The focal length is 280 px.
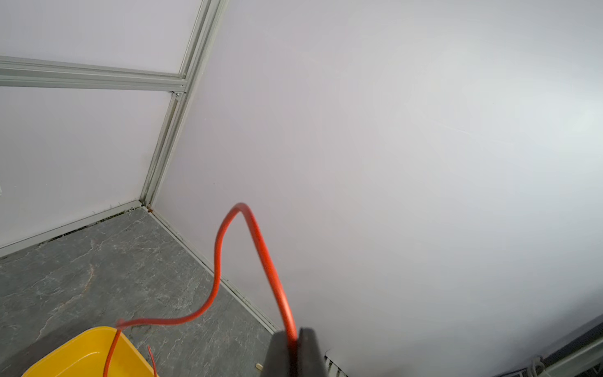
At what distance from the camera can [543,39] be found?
484mm

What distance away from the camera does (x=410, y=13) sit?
0.539 m

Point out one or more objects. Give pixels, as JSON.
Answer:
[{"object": "high red cable", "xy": [217, 272]}]

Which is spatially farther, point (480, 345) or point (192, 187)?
point (192, 187)

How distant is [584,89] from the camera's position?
1.580 feet

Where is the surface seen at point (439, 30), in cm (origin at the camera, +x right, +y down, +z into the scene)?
(25.4, -27.4, 53.0)

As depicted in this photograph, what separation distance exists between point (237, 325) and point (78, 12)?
0.710 meters

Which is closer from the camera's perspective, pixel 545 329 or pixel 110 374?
pixel 110 374

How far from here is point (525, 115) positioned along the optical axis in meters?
0.516

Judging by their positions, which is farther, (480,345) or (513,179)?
(480,345)

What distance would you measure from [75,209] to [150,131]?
0.265 meters

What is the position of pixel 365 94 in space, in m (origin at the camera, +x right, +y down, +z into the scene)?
(0.133, -0.186, 0.600)

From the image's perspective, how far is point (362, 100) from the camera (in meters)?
0.604

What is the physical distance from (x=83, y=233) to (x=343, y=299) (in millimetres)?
690

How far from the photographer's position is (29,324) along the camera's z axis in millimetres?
496

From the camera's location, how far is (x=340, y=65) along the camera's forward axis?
603 millimetres

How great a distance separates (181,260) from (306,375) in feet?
2.629

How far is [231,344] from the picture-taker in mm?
683
